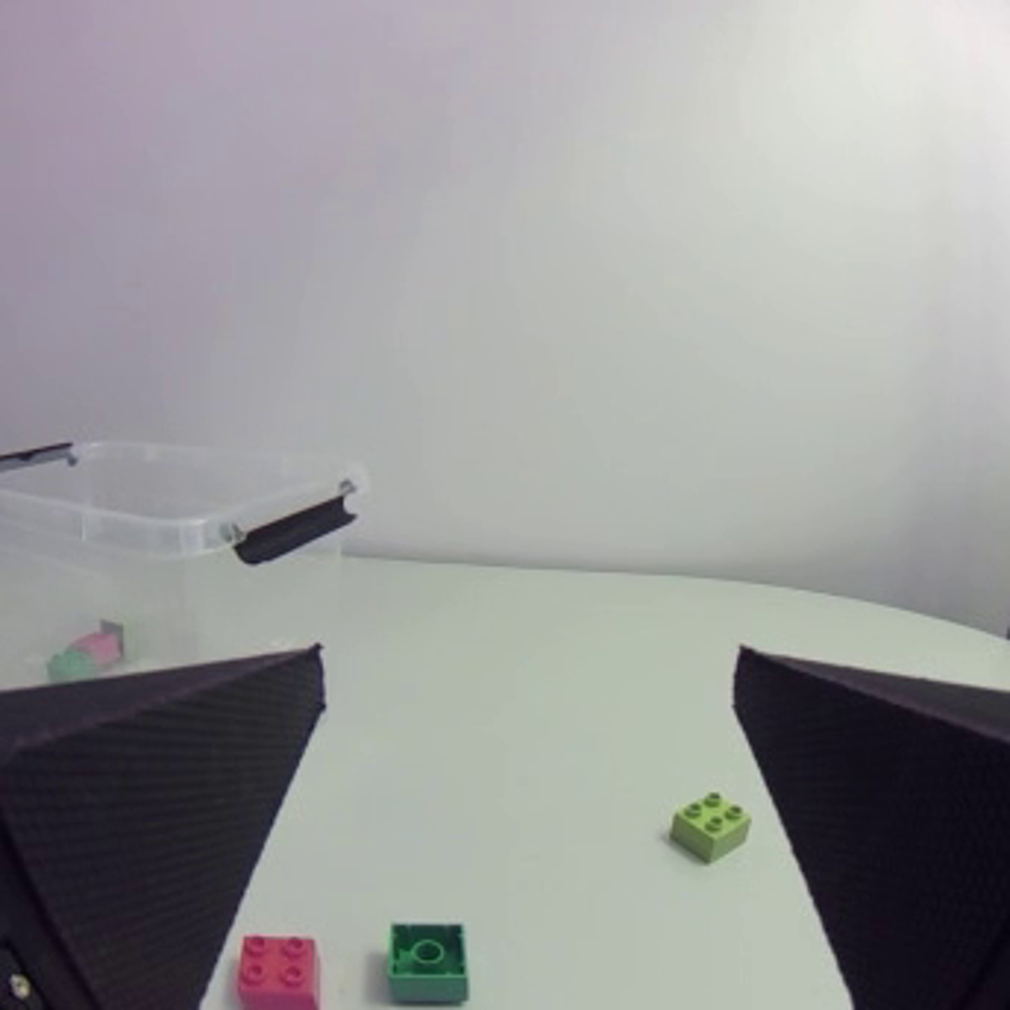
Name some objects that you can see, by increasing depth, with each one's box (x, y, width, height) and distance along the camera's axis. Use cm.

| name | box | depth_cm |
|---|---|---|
| lime green toy brick | [388, 925, 82, 79] | 21.7 |
| lime green toy brick | [669, 793, 83, 70] | 31.3 |

